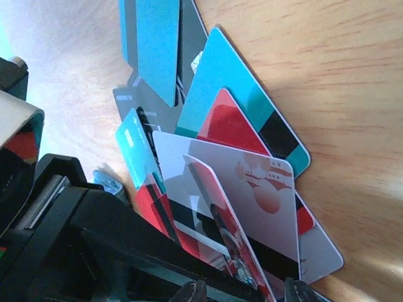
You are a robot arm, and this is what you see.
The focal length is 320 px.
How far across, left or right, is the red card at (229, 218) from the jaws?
0.6 centimetres to the left

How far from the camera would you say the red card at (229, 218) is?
13.1 centimetres

